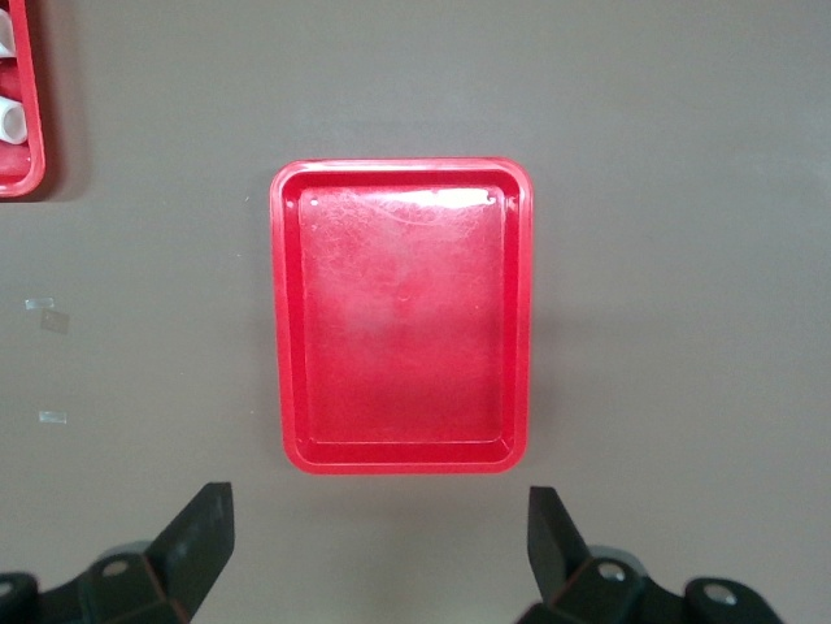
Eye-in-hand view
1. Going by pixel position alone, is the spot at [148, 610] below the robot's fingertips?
Yes.
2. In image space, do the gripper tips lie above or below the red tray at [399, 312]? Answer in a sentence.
In the image, the gripper tips are below the red tray at [399, 312].
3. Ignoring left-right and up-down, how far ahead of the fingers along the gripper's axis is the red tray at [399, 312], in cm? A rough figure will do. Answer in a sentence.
Projected onto the approach axis, the distance from the fingertips to the red tray at [399, 312] comes to 39 cm.
